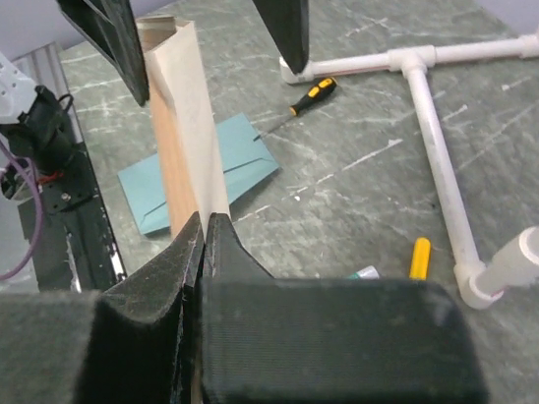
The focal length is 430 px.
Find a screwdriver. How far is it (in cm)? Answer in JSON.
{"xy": [323, 89], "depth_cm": 66.0}
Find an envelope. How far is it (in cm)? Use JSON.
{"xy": [250, 165], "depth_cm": 63.3}
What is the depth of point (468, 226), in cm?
51.2
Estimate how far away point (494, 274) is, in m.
0.401
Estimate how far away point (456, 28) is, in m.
0.706
